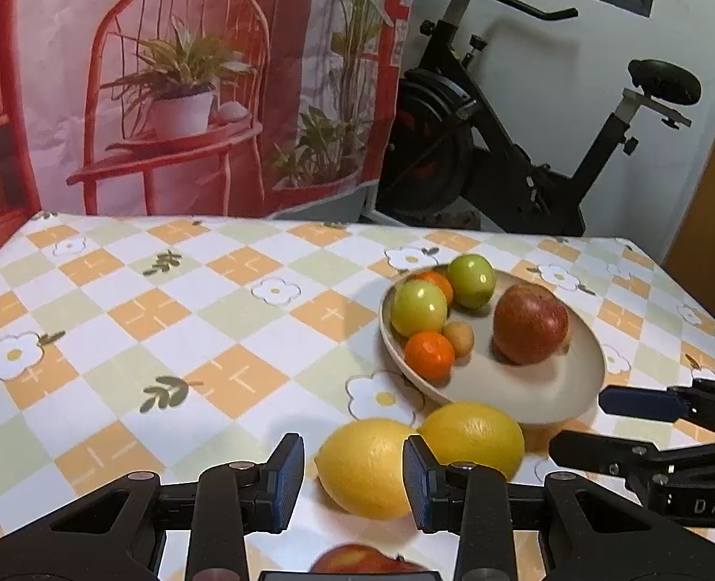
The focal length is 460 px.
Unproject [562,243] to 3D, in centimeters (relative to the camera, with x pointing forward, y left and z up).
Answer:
(59.5, -28.6, 7.0)

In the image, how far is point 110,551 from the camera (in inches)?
2.29

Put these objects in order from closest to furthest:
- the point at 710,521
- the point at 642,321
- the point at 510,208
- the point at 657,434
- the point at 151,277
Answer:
1. the point at 710,521
2. the point at 657,434
3. the point at 151,277
4. the point at 642,321
5. the point at 510,208

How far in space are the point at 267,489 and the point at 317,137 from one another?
3.735 ft

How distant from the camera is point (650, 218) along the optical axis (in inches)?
50.65

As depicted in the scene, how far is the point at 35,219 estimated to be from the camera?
48.1 cm

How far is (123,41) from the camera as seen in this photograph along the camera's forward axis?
0.624 metres

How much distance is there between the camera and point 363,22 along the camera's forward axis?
3.457 feet

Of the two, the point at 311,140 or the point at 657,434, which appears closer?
the point at 657,434

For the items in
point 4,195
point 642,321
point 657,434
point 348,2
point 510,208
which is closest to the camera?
point 657,434

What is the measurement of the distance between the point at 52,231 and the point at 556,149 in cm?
144.6

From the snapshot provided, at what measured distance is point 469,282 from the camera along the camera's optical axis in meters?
0.397

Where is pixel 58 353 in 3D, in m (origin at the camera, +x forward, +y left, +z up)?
(0.303, 0.235, -0.044)

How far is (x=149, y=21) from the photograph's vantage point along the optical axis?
25.23 inches

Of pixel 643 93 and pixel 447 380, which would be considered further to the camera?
pixel 643 93

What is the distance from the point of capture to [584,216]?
4.748 feet

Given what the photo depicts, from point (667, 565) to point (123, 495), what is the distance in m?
0.107

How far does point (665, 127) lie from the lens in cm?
114.2

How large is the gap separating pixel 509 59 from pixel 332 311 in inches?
54.71

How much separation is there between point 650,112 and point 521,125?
0.460 m

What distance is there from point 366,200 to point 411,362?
1.187 metres

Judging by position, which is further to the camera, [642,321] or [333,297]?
[642,321]

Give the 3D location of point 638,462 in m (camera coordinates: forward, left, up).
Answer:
(0.159, -0.121, -0.070)
